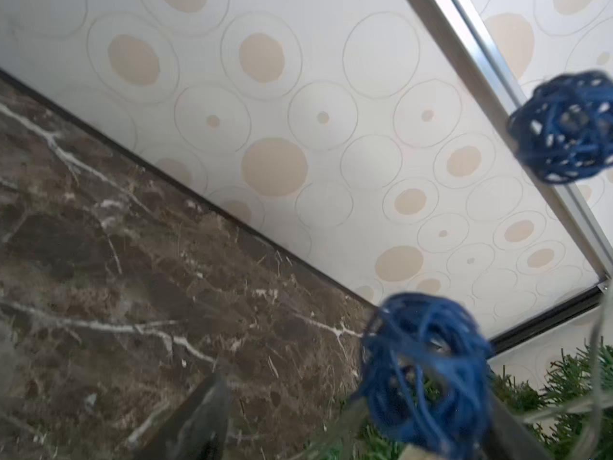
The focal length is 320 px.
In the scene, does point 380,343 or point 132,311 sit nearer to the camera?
point 380,343

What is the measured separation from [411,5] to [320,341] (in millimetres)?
463

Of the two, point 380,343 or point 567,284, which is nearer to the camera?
point 380,343

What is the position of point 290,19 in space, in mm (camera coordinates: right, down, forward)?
(-19, -243, 387)

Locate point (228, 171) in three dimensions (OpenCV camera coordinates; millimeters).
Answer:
(-120, -89, 525)

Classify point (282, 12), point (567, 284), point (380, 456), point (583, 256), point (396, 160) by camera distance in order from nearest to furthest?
1. point (380, 456)
2. point (282, 12)
3. point (396, 160)
4. point (583, 256)
5. point (567, 284)

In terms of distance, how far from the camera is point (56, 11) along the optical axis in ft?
1.26

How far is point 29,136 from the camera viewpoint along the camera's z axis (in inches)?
14.98

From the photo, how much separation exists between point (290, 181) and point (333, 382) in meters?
0.30

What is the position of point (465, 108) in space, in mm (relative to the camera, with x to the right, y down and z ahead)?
(242, -172, 455)

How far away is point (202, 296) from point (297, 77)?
0.29m

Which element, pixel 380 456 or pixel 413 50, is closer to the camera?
pixel 380 456

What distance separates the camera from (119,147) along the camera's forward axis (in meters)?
0.47

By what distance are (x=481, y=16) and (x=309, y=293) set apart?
46.1 cm

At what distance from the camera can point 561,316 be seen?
2.503 feet

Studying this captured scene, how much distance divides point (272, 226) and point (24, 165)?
0.34 metres

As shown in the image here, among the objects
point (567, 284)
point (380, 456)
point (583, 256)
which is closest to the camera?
point (380, 456)

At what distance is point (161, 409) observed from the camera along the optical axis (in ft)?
1.07

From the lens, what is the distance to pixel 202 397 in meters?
0.09

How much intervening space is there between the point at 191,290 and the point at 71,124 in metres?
0.24

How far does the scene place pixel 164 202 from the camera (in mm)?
460

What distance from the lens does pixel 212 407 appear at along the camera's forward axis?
89 millimetres

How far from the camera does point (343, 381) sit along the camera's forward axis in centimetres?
51.1
